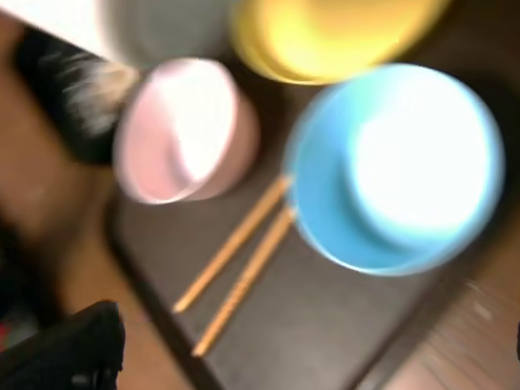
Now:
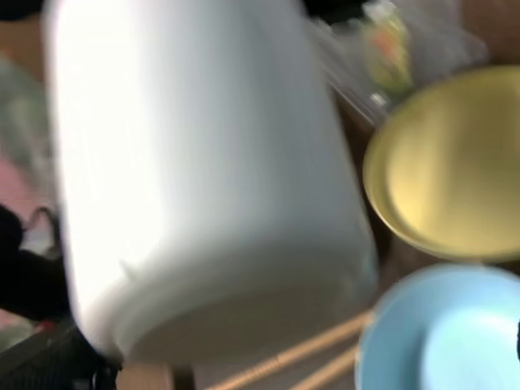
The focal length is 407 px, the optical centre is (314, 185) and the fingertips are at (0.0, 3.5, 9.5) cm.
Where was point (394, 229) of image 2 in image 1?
[282, 78]
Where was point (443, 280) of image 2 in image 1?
[352, 87]
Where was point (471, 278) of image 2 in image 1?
[377, 76]
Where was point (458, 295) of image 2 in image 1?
[368, 101]
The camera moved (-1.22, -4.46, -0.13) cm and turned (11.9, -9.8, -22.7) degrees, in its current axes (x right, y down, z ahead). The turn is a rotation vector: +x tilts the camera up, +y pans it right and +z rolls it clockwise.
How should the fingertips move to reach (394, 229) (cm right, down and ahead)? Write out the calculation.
Same point in image 1: (282, 78)
Lens distortion: small
Corrected for the turn = (282, 78) rotated by (-11.9, 9.8, 22.7) degrees = (377, 172)
Shift in y = 172 - 229 = -57 px
Pixels from centre = 172 - 185 = -13 px
Depth = (focal length * move down - pixels from centre * move ahead) / shift = (407 * (-4.46) - (-13) * (-0.13)) / (-57) = (-1815.22 - 1.69) / (-57) = -1816.91 / (-57) = 31.9 cm
Right of the camera = (x - centre x) * depth / focal length = (394 - 314) * 31.9 / 407 = 6.3 cm
Down from the camera = (y - centre y) * depth / focal length = (229 - 185) * 31.9 / 407 = 3.4 cm
Offset = (right, down, depth) - fingertips = (6.3, 3.4, 31.9) - (0.0, 3.5, 9.5) = (6.3, -0.1, 22.4) cm
Would closing now pinch that exact spot? no
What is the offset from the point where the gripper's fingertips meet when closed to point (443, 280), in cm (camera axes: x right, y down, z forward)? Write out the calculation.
Same point in image 1: (352, 87)
Lens distortion: small
Corrected for the turn = (352, 87) rotated by (-11.9, 9.8, 22.7) degrees = (440, 206)
Shift in y = 206 - 280 = -74 px
Pixels from centre = 206 - 185 = 21 px
Depth = (focal length * move down - pixels from centre * move ahead) / shift = (407 * (-4.46) - 21 * (-0.13)) / (-74) = (-1815.22 - (-2.73)) / (-74) = -1812.49 / (-74) = 24.5 cm
Right of the camera = (x - centre x) * depth / focal length = (443 - 314) * 24.5 / 407 = 7.8 cm
Down from the camera = (y - centre y) * depth / focal length = (280 - 185) * 24.5 / 407 = 5.7 cm
Offset = (right, down, depth) - fingertips = (7.8, 5.7, 24.5) - (0.0, 3.5, 9.5) = (7.8, 2.2, 15.0) cm
Would closing now pinch that exact spot? no
